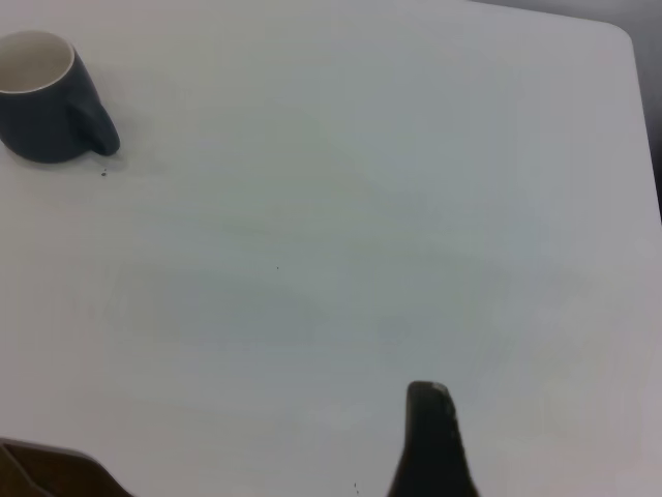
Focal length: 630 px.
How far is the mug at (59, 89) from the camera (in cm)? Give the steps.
Actual size ≈ 10.7 cm
Edges: (59, 37), (59, 162)
Size in pixels = 162 − 37 = 125 px
Depth = focal length × actual size ÷ size in pixels = 630 × 10.7 ÷ 125 = 53.9 cm
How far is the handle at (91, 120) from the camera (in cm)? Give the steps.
Actual size ≈ 6.1 cm
Edges: (76, 95), (111, 154)
Size in pixels = √((111 − 76)² + (154 − 95)²) = 69 px
Depth = focal length × actual size ÷ size in pixels = 630 × 6.1 ÷ 69 = 55.7 cm
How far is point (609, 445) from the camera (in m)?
0.47
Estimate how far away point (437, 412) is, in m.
0.11
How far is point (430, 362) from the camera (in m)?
0.50
